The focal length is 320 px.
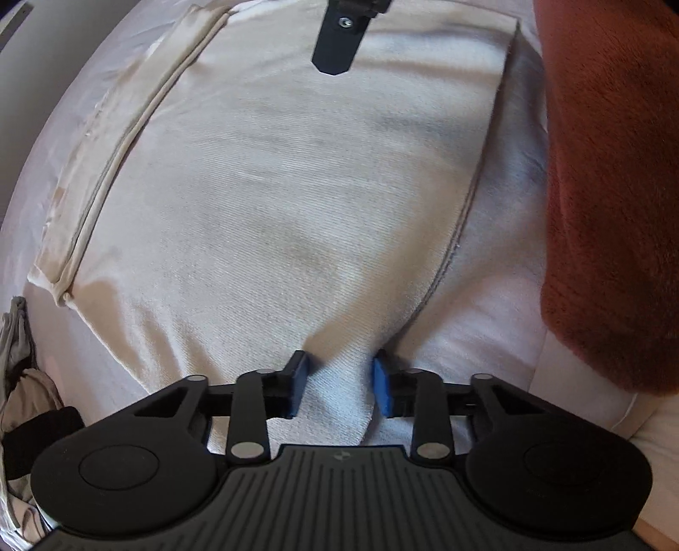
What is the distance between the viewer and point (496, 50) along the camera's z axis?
0.151m

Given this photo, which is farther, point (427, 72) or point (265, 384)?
point (427, 72)

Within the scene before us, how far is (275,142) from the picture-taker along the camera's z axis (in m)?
0.194

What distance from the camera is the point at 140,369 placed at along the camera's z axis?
0.185 meters

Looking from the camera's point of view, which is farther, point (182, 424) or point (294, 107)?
point (294, 107)

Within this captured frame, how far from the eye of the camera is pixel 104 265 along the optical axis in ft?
0.744

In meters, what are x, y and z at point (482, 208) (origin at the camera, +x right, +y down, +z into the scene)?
(0.071, -0.037, 0.143)

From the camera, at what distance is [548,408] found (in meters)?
0.068

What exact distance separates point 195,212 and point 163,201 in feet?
0.144

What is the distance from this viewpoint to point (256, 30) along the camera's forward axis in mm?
234

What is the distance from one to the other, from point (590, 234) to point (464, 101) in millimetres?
112

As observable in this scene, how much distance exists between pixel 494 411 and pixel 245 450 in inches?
2.47

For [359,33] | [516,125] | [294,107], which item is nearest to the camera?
[359,33]

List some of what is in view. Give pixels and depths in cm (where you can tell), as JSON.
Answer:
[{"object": "rust-brown plush fabric", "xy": [615, 169]}, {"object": "sweater", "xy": [296, 190], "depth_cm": 17.9}]

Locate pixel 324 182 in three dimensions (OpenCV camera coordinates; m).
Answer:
(-0.008, -0.058, 0.175)

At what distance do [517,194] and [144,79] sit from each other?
433mm

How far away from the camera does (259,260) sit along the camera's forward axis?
0.177 meters

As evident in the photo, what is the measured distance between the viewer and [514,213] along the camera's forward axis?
0.452 feet
